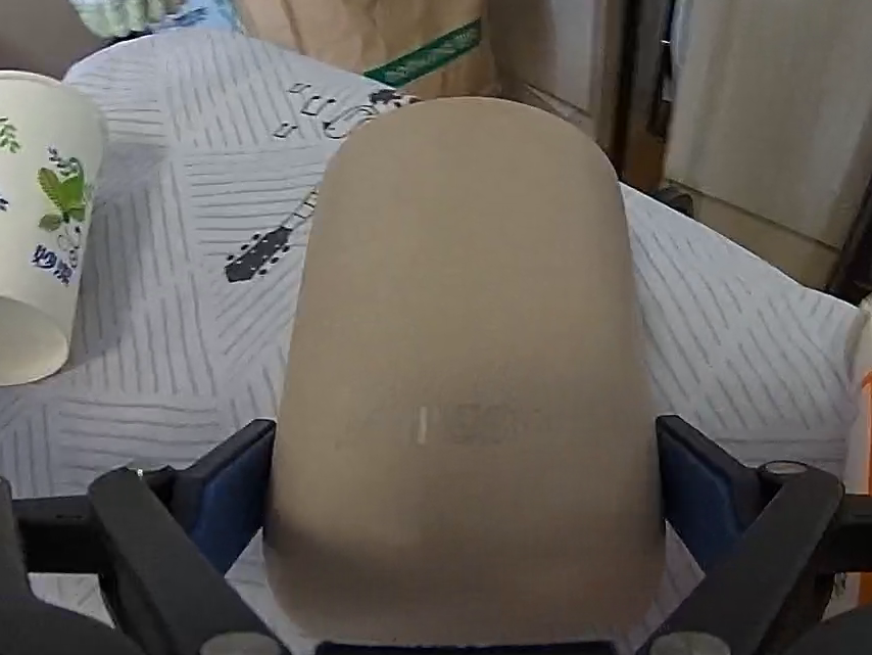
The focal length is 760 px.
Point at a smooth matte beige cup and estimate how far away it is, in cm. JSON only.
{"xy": [467, 454], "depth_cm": 10.6}
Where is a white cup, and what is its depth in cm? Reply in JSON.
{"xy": [7, 145], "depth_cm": 19.4}
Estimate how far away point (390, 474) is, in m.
0.105
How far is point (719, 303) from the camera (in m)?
0.213
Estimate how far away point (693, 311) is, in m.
0.212
